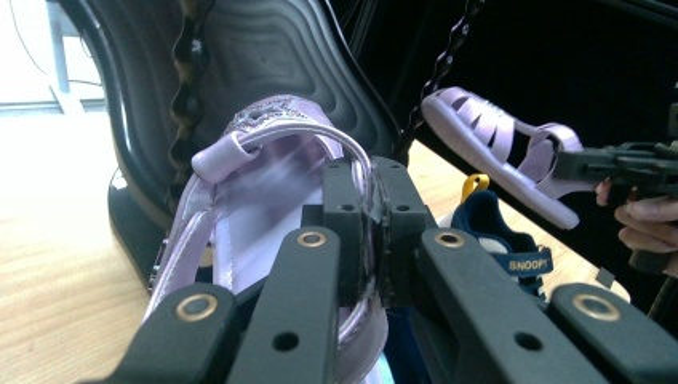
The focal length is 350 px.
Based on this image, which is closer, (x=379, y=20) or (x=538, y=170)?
(x=538, y=170)

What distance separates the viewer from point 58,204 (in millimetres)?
315

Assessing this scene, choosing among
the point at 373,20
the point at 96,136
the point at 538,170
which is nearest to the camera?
the point at 538,170

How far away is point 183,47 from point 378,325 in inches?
5.61

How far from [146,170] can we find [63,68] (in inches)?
65.42

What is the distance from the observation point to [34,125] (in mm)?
385

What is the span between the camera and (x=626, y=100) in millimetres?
1093

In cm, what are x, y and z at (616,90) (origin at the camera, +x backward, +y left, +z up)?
(-110.1, -89.7, 32.4)

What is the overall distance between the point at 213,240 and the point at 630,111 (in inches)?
55.34

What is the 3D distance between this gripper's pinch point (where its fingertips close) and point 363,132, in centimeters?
26.2

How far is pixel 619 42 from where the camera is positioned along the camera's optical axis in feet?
3.513

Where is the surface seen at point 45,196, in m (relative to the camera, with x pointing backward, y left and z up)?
(-0.318, 0.270, -0.004)

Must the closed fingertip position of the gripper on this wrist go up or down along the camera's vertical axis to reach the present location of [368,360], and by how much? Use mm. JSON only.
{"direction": "down", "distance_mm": 40}

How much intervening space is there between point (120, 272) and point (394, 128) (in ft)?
0.977

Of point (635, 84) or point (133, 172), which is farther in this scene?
point (635, 84)

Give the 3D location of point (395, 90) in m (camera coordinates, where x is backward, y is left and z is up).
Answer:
(-1.625, -0.276, 0.474)

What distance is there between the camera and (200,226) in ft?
0.388

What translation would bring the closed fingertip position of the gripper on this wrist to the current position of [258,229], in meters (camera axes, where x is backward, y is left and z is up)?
(-0.015, 0.040, -0.007)

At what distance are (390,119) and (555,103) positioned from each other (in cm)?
110.9

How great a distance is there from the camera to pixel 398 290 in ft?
0.285

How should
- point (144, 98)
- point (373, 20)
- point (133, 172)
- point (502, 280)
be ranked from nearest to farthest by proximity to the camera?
point (502, 280) → point (133, 172) → point (144, 98) → point (373, 20)

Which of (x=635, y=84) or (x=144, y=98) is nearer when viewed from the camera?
(x=144, y=98)

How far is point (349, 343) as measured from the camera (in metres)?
0.093

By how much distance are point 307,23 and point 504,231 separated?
12.12 inches

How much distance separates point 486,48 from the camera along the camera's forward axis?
4.342ft

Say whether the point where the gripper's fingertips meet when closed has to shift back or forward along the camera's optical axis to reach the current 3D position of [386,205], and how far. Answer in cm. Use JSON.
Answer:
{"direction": "back", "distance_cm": 2.3}

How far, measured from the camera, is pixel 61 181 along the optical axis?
336mm
